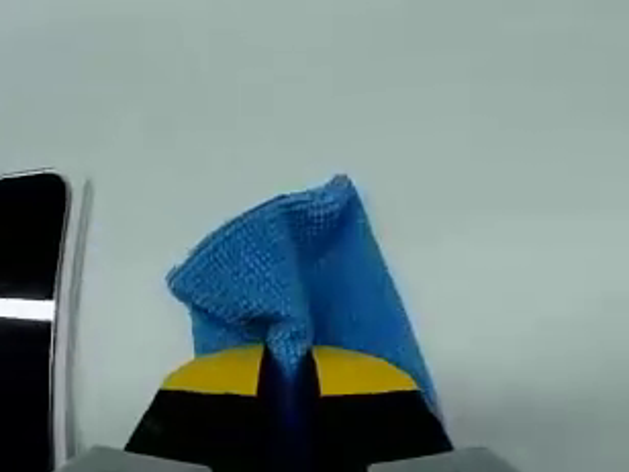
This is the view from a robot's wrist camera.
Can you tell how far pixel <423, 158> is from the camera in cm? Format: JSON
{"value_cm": 16.4}
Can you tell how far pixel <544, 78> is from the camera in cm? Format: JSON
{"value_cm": 17.3}
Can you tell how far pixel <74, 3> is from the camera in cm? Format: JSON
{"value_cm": 21.4}
